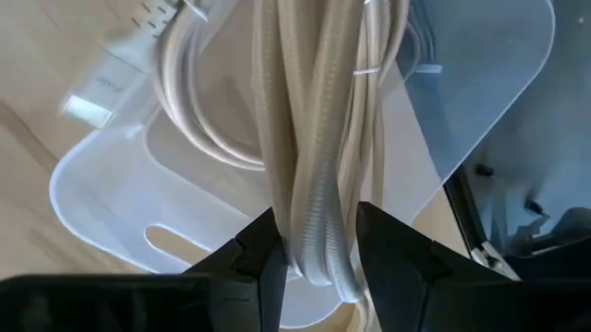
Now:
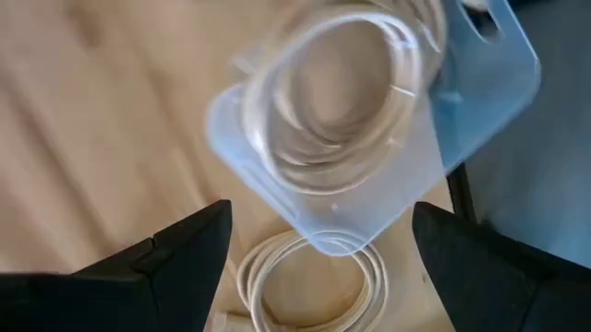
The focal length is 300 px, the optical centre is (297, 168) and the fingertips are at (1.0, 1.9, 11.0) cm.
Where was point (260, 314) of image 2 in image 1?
out of view
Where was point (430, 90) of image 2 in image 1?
[400, 61]
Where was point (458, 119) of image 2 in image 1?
[445, 102]
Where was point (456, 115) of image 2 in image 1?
[441, 94]
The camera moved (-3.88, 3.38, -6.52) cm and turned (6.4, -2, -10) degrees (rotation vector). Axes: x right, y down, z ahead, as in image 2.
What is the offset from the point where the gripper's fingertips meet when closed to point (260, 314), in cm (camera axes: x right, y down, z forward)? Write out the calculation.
Match in image 1: out of view, so can't triangulate
Estimated depth ≈ 29.5 cm
Right of the camera = (x − centre x) × depth ÷ focal length = (260 − 297) × 29.5 ÷ 300 = -3.6 cm
Down from the camera = (y − centre y) × depth ÷ focal length = (314 − 168) × 29.5 ÷ 300 = 14.4 cm
Offset = (right, down, depth) − fingertips = (-3.6, 14.4, 29.5) − (1.0, 1.9, 11.0) = (-4.6, 12.5, 18.5) cm
Between the fingers? no
